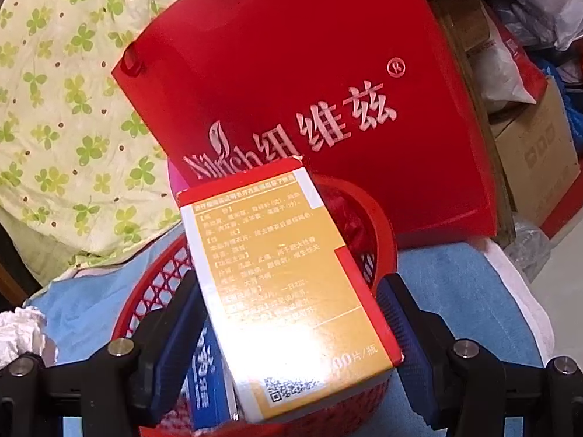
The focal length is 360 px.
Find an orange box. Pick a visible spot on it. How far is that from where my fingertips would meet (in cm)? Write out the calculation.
Where the fingertips would meet: pixel (291, 280), depth ≈ 12.9 cm
Orange box: pixel (283, 296), depth ≈ 9.9 cm
Forward = object depth − fingertip depth = 9.9 − 12.9 = -3.0 cm
Right of the fingertips ≈ -0.3 cm
Down from the fingertips ≈ -0.4 cm
Distance = √(forward² + right² + down²) = √((-3.0)² + (-0.3)² + (-0.4)²) = 3.0 cm
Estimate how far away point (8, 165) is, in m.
1.033
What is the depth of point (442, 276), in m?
0.305
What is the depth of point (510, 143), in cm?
63.7
